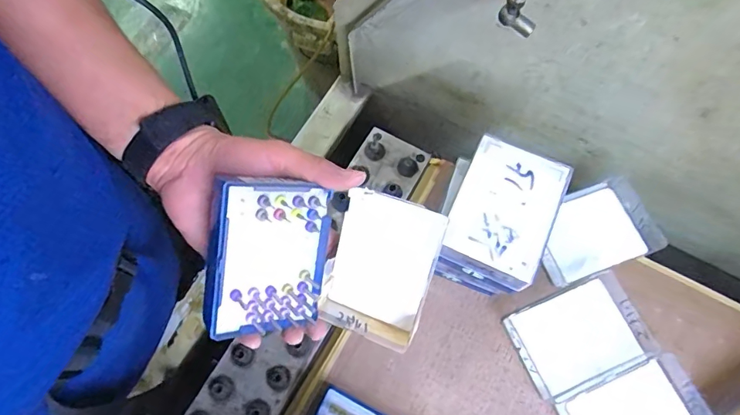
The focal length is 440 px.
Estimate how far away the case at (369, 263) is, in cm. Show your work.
Opposite edges: (207, 256), (438, 256)
Actual span ≈ 16.6 cm
Span in the image = 438 - 207 = 231 px
Distance from the camera = focal length * actual span / span in the image = 440 * 16.6 / 231 = 31.6 cm
